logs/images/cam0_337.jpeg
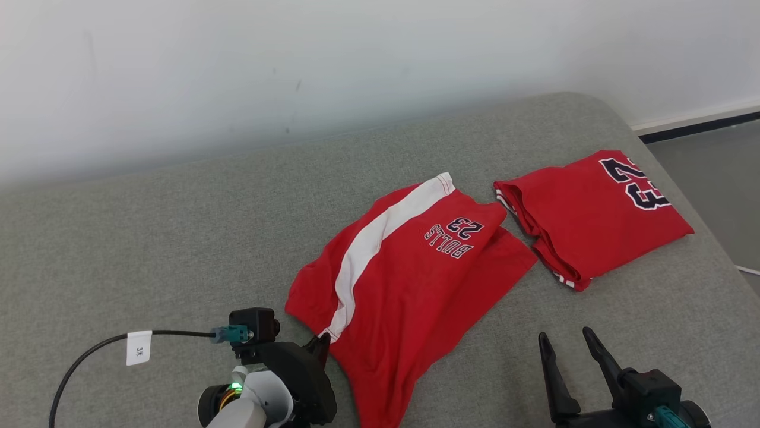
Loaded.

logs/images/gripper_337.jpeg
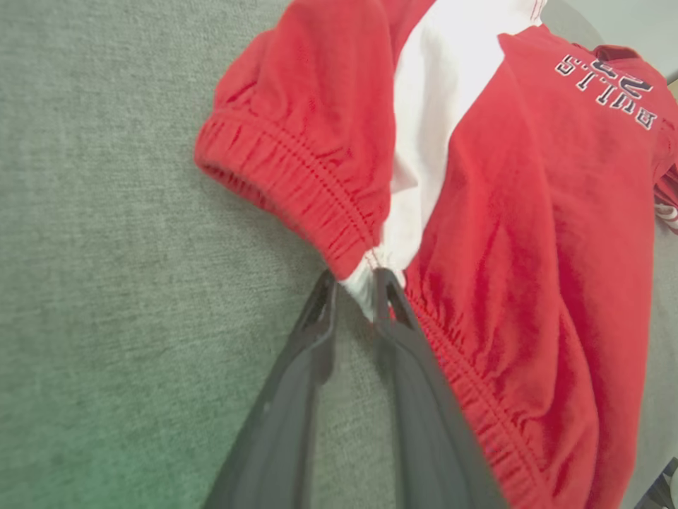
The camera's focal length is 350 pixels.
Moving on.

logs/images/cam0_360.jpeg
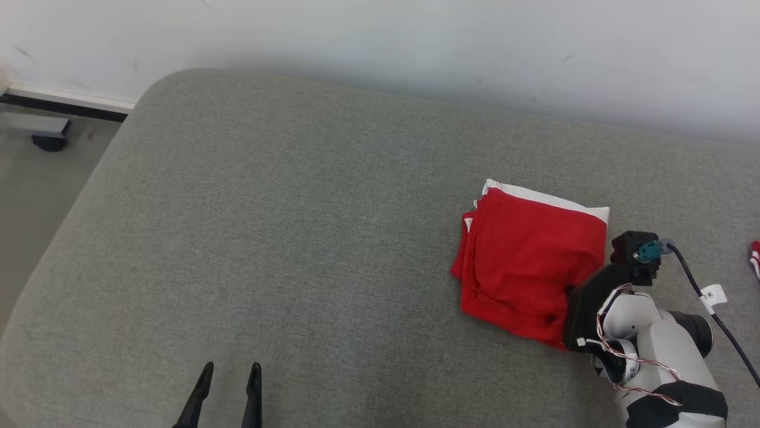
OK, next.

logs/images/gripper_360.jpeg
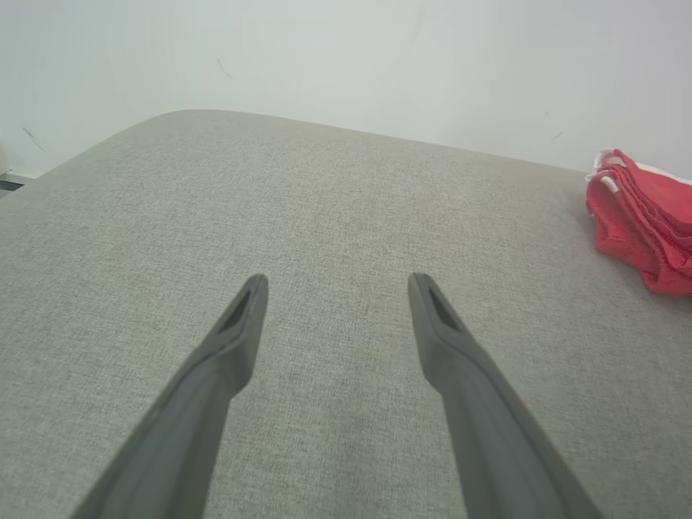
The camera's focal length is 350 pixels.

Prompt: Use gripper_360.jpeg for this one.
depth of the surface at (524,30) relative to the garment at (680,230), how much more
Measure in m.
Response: 0.294 metres.

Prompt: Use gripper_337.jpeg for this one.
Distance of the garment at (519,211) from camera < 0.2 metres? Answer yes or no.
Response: Yes.

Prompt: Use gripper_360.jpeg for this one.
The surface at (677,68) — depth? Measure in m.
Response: 0.525 metres.

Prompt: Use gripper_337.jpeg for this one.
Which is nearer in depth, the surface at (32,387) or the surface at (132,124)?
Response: The surface at (32,387).

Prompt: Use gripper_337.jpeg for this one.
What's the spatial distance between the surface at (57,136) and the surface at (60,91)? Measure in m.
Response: 0.016 metres.

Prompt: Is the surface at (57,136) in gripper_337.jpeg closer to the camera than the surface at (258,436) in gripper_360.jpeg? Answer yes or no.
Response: Yes.

